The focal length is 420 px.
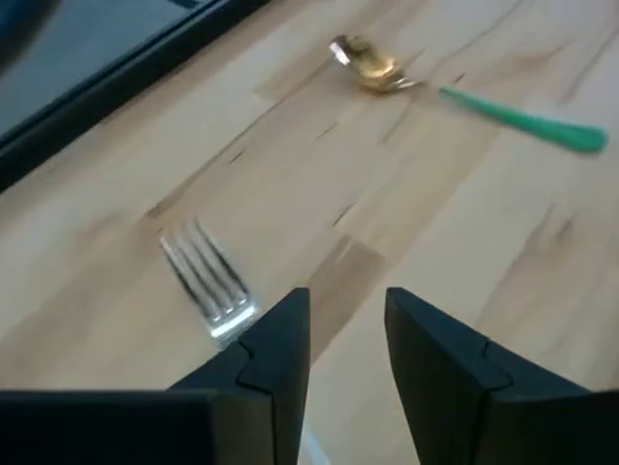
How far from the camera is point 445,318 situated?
0.281ft

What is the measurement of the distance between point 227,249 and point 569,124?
8.31 inches

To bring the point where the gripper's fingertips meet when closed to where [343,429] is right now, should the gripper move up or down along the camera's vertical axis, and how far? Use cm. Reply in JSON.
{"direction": "down", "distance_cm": 6.1}

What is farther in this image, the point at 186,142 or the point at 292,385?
the point at 186,142

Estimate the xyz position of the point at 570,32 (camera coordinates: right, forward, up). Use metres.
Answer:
(0.184, 0.292, 0.141)

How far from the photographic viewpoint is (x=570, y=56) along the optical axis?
10.96 inches

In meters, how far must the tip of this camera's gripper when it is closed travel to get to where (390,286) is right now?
0.098

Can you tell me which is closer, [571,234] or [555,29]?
[571,234]

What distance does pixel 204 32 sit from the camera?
338 mm

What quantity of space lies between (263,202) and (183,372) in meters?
0.101

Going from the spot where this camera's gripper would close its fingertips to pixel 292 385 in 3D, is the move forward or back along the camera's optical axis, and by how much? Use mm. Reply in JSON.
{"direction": "back", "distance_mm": 35}

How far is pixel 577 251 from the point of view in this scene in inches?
7.89

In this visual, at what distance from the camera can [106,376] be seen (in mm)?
196

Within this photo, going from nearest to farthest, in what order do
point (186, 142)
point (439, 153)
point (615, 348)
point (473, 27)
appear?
point (615, 348), point (439, 153), point (186, 142), point (473, 27)

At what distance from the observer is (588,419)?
3.9 centimetres

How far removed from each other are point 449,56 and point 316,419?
0.255 meters

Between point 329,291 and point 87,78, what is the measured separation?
25.0cm

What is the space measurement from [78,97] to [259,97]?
12.8 cm

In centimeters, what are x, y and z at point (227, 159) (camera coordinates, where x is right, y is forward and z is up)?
(-5.2, 26.5, 4.6)

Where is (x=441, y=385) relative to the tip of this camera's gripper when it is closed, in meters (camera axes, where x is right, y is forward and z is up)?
(0.012, -0.038, -0.006)

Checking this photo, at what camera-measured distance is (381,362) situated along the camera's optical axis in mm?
183

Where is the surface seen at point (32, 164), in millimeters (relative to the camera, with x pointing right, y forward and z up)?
(-186, 281, 46)

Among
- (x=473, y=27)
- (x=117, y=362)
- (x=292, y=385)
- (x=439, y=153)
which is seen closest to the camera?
(x=292, y=385)

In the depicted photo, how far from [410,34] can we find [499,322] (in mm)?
229

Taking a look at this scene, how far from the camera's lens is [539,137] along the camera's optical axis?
9.55 inches

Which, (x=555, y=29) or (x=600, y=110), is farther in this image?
(x=555, y=29)

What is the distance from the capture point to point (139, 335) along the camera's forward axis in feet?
0.675
